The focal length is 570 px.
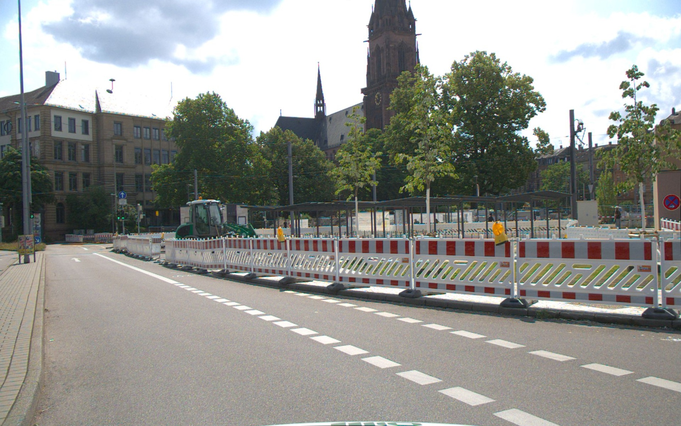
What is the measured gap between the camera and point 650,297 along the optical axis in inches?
395

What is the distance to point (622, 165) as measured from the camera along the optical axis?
16.7 meters

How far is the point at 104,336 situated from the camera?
805cm

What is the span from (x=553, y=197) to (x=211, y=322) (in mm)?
25354

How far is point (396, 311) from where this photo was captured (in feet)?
30.8

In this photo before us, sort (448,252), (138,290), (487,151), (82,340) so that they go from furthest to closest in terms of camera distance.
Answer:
(487,151) > (138,290) > (448,252) > (82,340)

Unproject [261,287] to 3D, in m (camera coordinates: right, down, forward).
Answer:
(-2.13, 1.85, 14.42)

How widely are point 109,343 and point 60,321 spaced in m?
2.58

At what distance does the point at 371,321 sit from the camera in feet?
27.8

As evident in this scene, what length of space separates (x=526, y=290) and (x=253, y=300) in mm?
5193

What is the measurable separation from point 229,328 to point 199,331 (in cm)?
42

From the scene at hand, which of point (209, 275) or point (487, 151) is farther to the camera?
point (487, 151)

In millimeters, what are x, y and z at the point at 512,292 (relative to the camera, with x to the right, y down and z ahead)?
(2838, 1348, 9769)

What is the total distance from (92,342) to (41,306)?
11.9ft

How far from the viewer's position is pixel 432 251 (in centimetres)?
1082

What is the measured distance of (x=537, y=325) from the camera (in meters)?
7.97

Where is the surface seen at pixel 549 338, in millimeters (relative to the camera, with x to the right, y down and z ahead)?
(2490, 1503, 7011)

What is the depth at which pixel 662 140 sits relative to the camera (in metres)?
17.1

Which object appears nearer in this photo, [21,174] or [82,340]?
[82,340]

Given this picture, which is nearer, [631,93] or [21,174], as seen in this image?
[631,93]

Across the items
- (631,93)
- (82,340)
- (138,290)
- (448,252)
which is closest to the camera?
(82,340)

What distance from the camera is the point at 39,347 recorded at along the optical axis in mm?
6536

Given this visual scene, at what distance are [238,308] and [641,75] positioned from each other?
1327 cm
